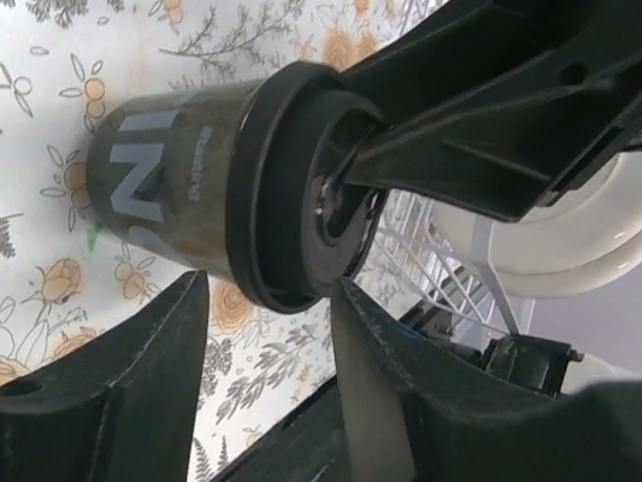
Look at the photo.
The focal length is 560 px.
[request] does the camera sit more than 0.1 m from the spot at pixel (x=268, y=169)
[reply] Yes.
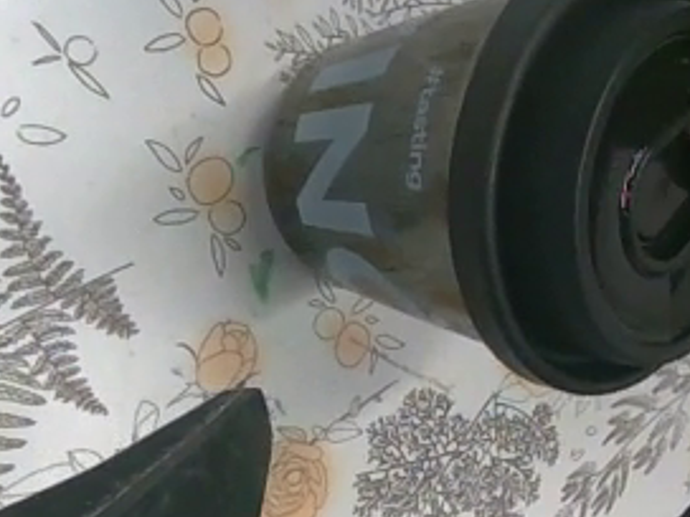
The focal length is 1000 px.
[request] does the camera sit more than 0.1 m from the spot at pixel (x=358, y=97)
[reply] Yes.
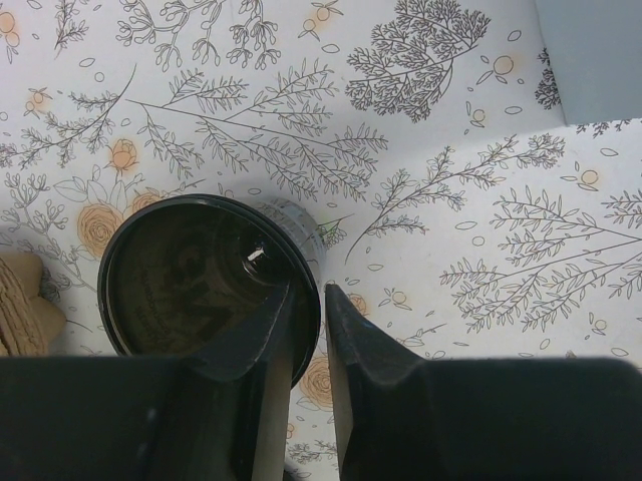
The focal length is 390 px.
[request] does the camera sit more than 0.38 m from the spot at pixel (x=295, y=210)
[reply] No.
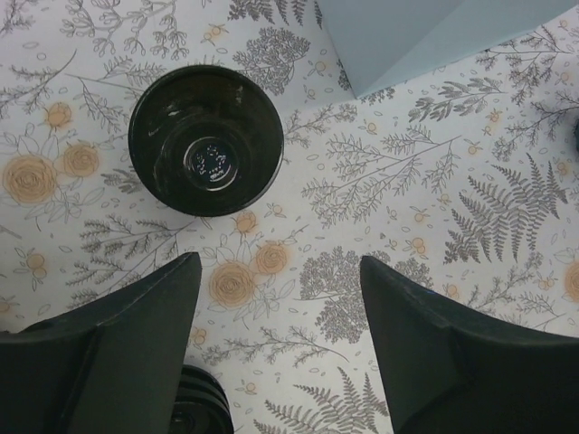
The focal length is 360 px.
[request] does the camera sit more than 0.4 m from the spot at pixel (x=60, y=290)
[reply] No.
